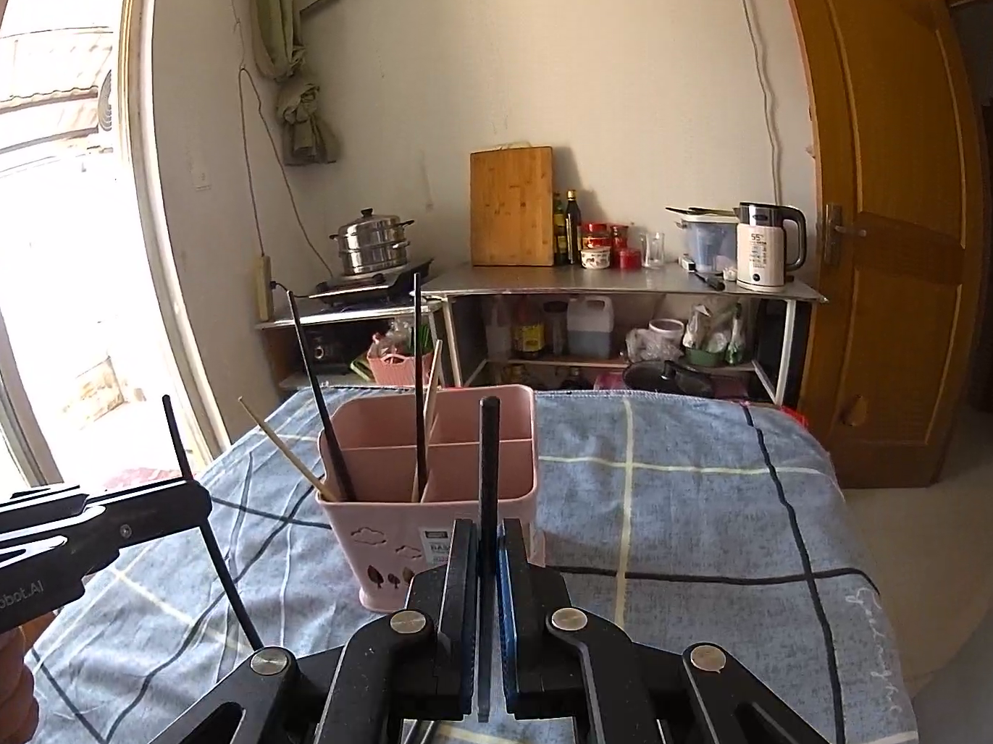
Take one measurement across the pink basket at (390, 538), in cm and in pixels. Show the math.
True span ~ 14.2 cm
Edges: (322, 508), (537, 491)
Span in the image = sqrt((537 - 322)**2 + (508 - 491)**2) = 216 px
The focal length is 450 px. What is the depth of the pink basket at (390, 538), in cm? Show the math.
Distance = focal length * true span / span in the image = 450 * 14.2 / 216 = 29.6 cm
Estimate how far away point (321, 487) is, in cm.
28.1
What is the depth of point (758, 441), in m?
0.44
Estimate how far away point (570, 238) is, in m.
1.41
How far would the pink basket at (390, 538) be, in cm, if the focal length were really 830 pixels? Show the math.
Distance = focal length * true span / span in the image = 830 * 14.2 / 216 = 54.6 cm
